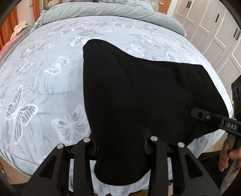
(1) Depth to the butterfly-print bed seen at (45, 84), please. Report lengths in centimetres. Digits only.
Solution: 17.0
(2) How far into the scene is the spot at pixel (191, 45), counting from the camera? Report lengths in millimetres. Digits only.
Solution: 611
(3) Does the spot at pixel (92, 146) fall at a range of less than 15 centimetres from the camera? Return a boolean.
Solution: true
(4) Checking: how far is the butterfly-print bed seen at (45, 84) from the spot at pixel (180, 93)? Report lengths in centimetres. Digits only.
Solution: 30.8
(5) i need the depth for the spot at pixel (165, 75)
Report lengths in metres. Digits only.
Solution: 0.182
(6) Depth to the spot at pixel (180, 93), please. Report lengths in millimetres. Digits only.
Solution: 160
